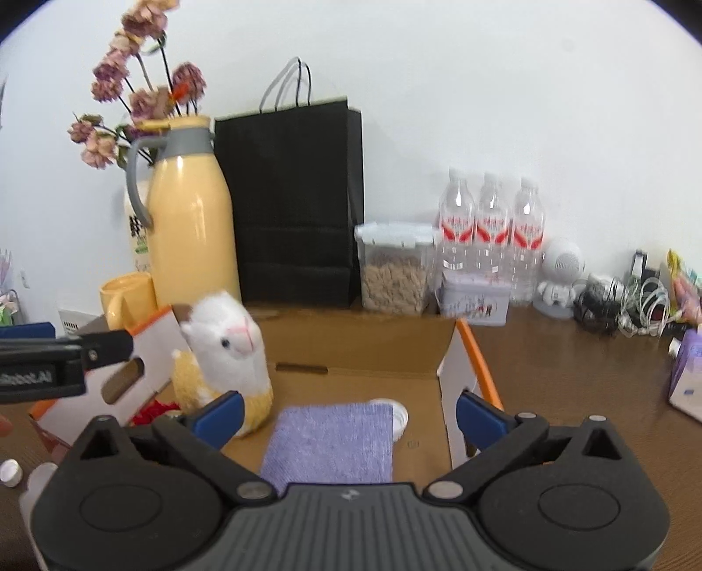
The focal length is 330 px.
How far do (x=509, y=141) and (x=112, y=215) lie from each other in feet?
3.168

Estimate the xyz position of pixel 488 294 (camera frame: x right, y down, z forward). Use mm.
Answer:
(199, -32, 449)

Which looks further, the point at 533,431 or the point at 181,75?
the point at 181,75

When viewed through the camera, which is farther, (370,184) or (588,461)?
(370,184)

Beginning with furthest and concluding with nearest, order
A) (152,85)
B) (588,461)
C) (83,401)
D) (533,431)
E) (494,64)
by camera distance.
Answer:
(152,85), (494,64), (83,401), (533,431), (588,461)

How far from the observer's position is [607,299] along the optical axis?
445mm

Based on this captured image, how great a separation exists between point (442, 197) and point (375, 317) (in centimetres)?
31.0

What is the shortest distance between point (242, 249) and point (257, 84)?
340 mm

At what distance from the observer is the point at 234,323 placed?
8.20 inches

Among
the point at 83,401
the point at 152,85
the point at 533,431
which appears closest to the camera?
the point at 533,431

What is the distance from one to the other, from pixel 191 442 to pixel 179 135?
44.6 centimetres

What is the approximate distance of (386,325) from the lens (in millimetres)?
319

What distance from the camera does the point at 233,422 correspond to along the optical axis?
0.114 m

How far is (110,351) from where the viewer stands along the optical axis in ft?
0.442

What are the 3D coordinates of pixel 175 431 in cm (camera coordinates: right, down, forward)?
(-4.8, 3.1, 7.5)

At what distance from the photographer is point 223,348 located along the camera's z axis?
208 mm

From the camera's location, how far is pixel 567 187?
18.30 inches

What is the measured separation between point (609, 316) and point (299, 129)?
0.608m

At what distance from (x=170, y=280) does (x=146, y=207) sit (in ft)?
0.363

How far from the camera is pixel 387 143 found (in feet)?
1.683

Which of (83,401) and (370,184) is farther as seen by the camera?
(370,184)

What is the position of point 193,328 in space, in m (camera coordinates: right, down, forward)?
(-0.113, 0.008, 0.213)

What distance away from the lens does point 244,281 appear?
550mm
